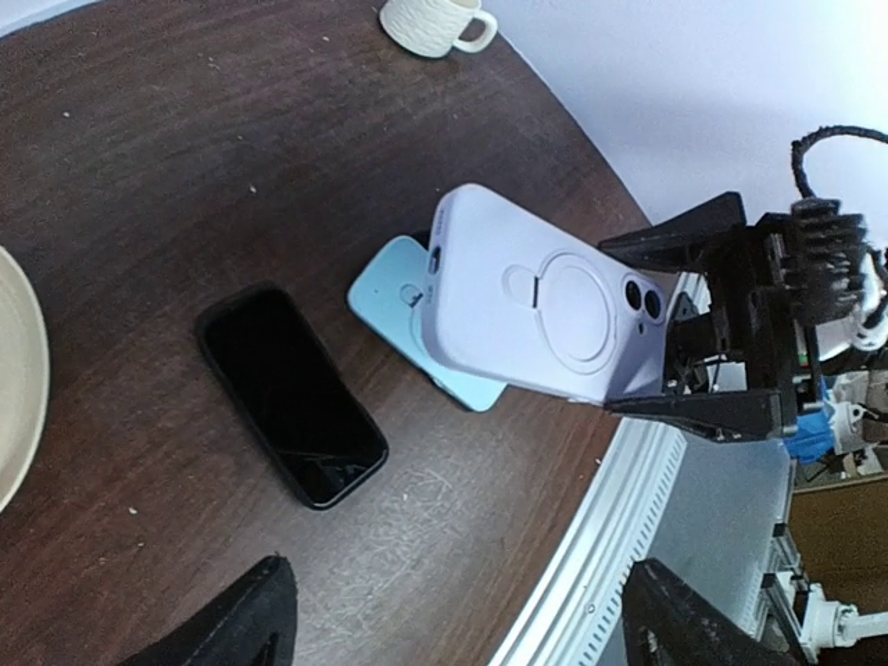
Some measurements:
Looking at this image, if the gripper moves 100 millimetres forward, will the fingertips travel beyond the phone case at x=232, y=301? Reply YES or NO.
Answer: NO
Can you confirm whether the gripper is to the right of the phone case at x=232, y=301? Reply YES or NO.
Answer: YES
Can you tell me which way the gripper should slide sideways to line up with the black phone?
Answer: left
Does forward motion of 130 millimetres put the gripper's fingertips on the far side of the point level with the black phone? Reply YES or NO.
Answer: NO
